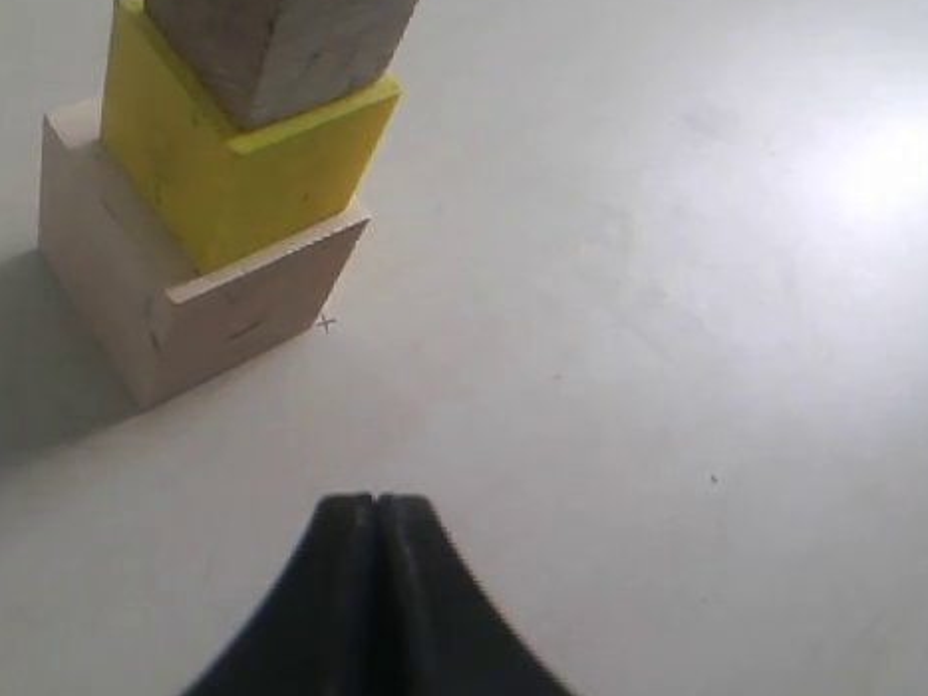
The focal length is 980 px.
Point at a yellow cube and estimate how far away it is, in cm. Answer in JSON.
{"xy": [233, 191], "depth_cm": 26.8}
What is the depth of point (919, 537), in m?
0.439
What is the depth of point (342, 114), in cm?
27.1
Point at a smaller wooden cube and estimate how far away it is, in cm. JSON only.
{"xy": [171, 327], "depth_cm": 30.6}
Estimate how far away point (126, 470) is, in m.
0.348
